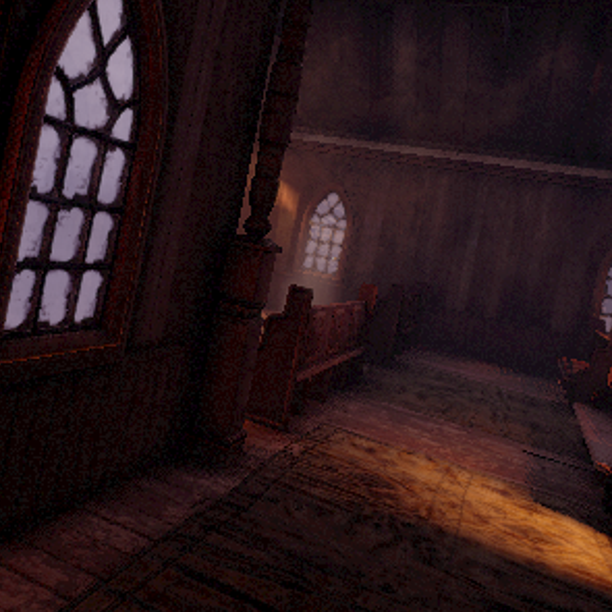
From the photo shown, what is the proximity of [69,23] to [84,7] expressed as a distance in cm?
15

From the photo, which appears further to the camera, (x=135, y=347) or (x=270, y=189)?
(x=270, y=189)

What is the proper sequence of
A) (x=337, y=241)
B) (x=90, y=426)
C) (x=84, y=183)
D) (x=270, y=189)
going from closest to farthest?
(x=90, y=426)
(x=270, y=189)
(x=84, y=183)
(x=337, y=241)

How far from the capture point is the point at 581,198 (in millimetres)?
13688

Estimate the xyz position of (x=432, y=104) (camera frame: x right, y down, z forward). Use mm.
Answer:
(2563, -4259, 13805)

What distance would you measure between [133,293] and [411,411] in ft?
16.7

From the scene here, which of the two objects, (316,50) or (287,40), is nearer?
(287,40)

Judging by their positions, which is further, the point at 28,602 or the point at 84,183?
the point at 84,183

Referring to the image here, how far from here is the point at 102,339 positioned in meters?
3.70

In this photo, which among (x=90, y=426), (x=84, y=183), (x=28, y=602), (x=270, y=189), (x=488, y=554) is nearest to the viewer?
(x=28, y=602)

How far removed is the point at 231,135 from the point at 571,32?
9.45 metres

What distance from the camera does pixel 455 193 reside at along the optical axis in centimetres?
1436

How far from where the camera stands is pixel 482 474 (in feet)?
20.9

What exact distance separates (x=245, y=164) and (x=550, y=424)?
5.90 metres

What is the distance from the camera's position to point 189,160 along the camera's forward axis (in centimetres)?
428

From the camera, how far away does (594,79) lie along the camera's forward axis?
12.2 metres

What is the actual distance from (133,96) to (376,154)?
11.7 metres

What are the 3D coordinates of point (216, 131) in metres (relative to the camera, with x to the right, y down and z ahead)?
(-0.64, -1.26, 4.55)

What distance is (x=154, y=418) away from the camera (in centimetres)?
458

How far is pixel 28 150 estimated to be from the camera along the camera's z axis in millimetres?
2727

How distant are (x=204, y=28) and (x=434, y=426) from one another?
5258mm

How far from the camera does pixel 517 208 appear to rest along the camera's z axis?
552 inches

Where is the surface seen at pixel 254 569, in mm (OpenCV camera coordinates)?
(-300, 1337, 3667)
